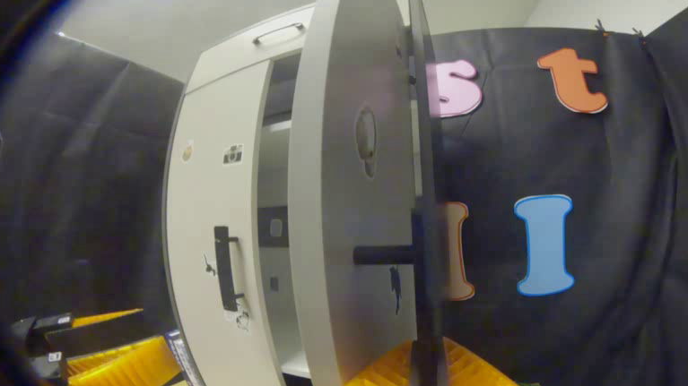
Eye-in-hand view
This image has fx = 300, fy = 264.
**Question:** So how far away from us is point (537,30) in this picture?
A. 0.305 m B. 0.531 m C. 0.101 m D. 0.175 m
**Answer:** B

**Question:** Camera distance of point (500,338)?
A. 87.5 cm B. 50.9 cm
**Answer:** B

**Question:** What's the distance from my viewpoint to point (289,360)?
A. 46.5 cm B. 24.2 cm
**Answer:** A

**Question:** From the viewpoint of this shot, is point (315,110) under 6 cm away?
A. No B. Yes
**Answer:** A

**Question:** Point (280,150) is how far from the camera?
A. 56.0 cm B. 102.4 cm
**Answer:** A

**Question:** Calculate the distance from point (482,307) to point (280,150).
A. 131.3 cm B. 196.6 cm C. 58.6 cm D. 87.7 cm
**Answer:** C

